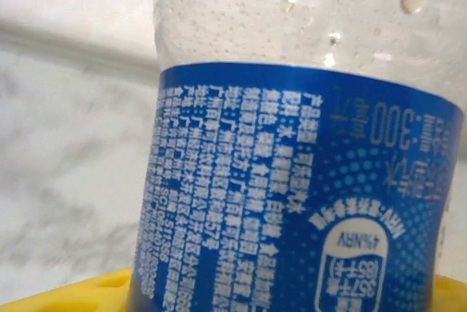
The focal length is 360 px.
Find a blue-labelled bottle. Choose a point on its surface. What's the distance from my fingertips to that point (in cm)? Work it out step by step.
Where the fingertips would meet: pixel (273, 283), depth: about 9.5 cm
Blue-labelled bottle: pixel (321, 69), depth: about 5.9 cm
Ahead = object depth - fingertip depth = 5.9 - 9.5 = -3.6 cm
Right of the fingertips: about 0.7 cm
Down from the fingertips: about -4.6 cm
Straight-line distance = sqrt(ahead^2 + right^2 + down^2) = sqrt((-3.6)^2 + 0.7^2 + (-4.6)^2) = 5.9 cm
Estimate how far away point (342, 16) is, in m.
0.066
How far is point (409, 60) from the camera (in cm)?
6.8
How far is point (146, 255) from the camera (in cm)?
6.7
